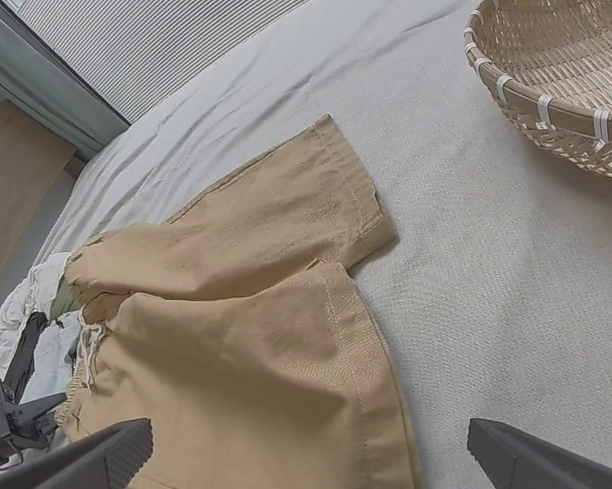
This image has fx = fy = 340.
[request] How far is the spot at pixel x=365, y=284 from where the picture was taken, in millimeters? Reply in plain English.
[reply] From the lens, the spot at pixel x=365, y=284 is about 247 millimeters away.
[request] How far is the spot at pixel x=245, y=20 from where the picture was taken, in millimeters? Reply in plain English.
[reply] From the lens, the spot at pixel x=245, y=20 is about 1084 millimeters away.
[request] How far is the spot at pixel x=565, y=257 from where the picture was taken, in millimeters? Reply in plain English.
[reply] From the lens, the spot at pixel x=565, y=257 is about 173 millimeters away.
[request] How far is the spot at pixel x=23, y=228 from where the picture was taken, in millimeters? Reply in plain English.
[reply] From the lens, the spot at pixel x=23, y=228 is about 987 millimeters away.
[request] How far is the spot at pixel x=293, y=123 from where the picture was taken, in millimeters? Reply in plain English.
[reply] From the lens, the spot at pixel x=293, y=123 is about 456 millimeters away.
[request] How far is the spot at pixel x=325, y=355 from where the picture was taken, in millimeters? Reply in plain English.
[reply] From the lens, the spot at pixel x=325, y=355 is about 174 millimeters away.
